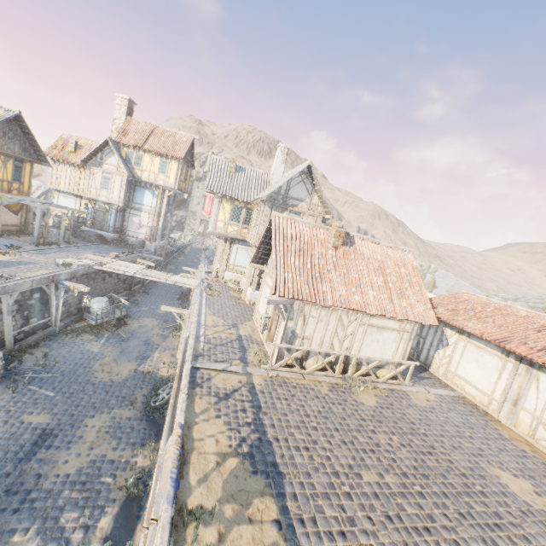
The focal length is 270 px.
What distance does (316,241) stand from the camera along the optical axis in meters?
12.4

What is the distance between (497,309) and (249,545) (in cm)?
1552

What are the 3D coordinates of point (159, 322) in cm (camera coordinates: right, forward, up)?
(-834, 2014, -368)

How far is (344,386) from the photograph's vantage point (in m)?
10.5

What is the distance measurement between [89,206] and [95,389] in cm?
2255

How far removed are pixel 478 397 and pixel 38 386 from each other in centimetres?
1883

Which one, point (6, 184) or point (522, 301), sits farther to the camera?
point (522, 301)

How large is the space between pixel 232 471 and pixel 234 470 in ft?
0.15

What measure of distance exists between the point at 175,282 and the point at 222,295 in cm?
335

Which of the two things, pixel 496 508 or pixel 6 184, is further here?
pixel 6 184

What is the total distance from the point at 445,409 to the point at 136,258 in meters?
25.0

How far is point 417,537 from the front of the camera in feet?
18.0

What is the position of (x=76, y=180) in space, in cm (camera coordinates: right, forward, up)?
(-2038, 2830, 959)

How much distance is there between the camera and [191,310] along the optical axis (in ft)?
47.1

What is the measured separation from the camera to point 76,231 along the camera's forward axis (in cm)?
2809

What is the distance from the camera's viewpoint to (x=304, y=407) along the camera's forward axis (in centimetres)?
879

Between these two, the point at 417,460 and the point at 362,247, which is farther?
the point at 362,247

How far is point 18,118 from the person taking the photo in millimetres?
19328

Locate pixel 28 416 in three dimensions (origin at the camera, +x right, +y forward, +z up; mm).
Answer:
(-8736, 9758, -5138)

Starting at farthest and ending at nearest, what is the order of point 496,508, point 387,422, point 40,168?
point 40,168, point 387,422, point 496,508

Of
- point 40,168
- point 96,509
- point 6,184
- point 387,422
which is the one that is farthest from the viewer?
point 40,168

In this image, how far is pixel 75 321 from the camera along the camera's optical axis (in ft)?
55.8

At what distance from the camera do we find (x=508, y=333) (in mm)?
11594
